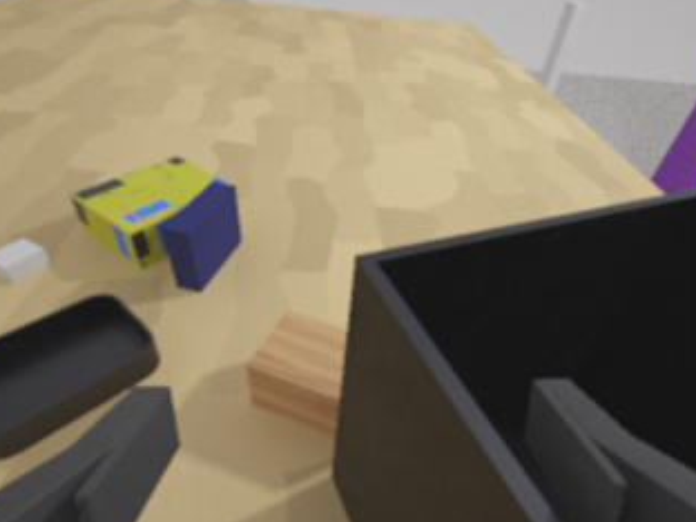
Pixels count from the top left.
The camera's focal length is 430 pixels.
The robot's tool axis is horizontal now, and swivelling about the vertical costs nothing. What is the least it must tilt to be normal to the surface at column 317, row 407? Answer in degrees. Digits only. 0
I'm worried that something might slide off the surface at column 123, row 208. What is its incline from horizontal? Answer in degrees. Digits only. 0
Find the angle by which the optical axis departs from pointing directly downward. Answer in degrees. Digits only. 52
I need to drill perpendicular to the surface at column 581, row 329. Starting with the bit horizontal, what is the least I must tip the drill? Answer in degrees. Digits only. 0
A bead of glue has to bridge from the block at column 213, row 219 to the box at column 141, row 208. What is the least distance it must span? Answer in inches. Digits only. 0.3
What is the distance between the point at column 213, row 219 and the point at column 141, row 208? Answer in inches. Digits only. 2.6
